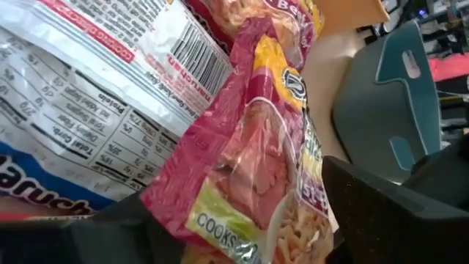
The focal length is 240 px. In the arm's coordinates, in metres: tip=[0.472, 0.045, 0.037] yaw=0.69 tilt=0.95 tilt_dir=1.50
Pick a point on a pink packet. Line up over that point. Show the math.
Pink packet: pixel (252, 158)
Where the gripper would land: (256, 172)
Error right in the image ≈ -0.025 m
Error up in the image ≈ 0.001 m
Image right, in the arm's axes = (cos(yaw), sin(yaw)) = (cos(0.69), sin(0.69)) = (0.771, 0.637)
Image up, in the arm's axes = (-sin(yaw), cos(yaw)) = (-0.637, 0.771)
Move = error right × image right + error up × image up = -0.025 × (0.771, 0.637) + 0.001 × (-0.637, 0.771) = (-0.020, -0.015) m
Goal = tip + move = (0.472, 0.045) + (-0.020, -0.015) = (0.452, 0.030) m
Distance to move = √((-0.020)² + (-0.015)²) = 0.025 m
Lined up already (within 0.02 m)? 0.025 ≥ 0.02, so no
